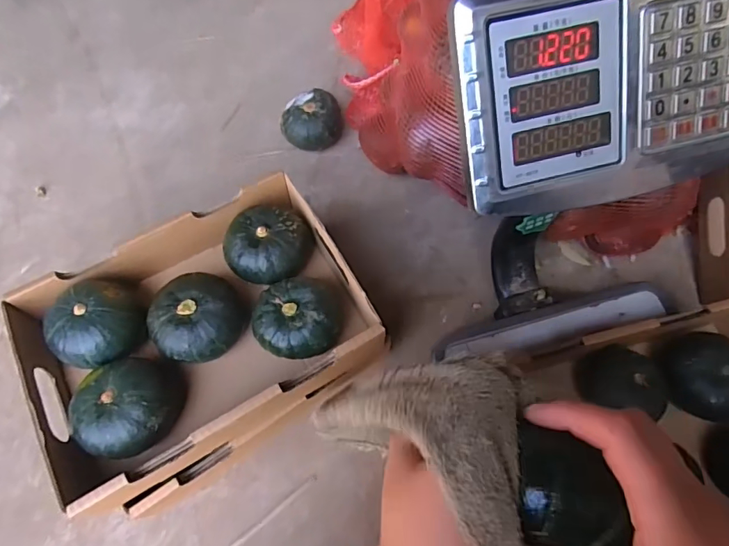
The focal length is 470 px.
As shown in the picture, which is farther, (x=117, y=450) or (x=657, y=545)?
(x=117, y=450)

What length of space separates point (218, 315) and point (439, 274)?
0.335m

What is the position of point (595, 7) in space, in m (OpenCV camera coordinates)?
(0.160, -0.184, 0.326)

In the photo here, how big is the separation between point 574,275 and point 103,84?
0.845 metres

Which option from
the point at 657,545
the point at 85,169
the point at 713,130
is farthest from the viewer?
the point at 85,169

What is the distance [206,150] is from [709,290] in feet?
2.466

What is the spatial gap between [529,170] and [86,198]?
676 mm

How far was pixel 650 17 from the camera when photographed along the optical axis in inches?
13.02

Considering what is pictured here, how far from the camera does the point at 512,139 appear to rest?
1.140ft

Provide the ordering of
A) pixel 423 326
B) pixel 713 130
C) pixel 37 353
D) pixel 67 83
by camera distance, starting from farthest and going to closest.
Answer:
pixel 67 83
pixel 423 326
pixel 37 353
pixel 713 130

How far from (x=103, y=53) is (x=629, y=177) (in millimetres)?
899

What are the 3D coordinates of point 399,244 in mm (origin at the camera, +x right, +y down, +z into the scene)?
(52, -41, 691)

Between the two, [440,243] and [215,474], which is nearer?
[215,474]

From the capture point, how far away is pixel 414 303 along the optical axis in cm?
66.0

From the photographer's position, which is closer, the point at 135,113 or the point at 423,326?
the point at 423,326

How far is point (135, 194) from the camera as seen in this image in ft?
2.426

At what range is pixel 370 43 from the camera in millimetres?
781

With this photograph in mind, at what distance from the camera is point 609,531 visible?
0.666 ft

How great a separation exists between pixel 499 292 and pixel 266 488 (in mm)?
381

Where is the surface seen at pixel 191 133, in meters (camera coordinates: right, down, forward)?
(-0.278, -0.225, 0.757)

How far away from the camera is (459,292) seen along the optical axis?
659mm

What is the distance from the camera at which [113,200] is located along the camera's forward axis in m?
0.733

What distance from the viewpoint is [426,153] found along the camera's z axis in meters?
0.565
